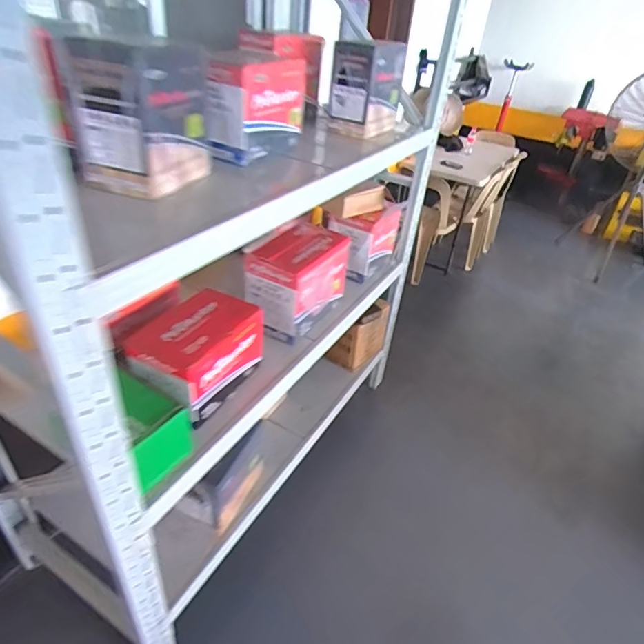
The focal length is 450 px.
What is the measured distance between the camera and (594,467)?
67.94 inches

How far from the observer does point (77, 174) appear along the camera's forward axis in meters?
0.884

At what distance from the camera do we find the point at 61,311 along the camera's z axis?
557 millimetres

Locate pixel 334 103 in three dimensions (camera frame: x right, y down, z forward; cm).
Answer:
(3.4, -60.7, 125.2)

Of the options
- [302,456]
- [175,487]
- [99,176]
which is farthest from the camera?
[302,456]

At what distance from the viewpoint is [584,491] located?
1.697 meters

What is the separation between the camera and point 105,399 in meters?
0.674

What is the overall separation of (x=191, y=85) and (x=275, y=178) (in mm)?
339

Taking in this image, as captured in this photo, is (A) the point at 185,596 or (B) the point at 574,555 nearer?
(A) the point at 185,596

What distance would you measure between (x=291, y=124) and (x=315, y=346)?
598mm

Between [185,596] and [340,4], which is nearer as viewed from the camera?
[185,596]

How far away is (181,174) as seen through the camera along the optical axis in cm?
86.4

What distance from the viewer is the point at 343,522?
1613 millimetres

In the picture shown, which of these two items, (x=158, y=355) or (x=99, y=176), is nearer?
(x=99, y=176)

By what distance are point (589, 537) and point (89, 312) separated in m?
1.804

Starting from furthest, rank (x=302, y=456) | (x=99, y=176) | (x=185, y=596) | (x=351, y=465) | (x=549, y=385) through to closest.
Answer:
(x=549, y=385)
(x=351, y=465)
(x=302, y=456)
(x=185, y=596)
(x=99, y=176)

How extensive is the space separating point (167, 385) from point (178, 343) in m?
0.096

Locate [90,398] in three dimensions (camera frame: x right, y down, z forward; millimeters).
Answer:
(-334, 110, 650)

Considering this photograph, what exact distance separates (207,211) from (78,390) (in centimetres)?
47.8

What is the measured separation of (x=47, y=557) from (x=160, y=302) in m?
0.940

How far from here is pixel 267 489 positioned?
1405 millimetres

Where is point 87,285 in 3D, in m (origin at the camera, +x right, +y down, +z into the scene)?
(-0.301, -0.047, 0.578)

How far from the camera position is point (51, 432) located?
1.074m
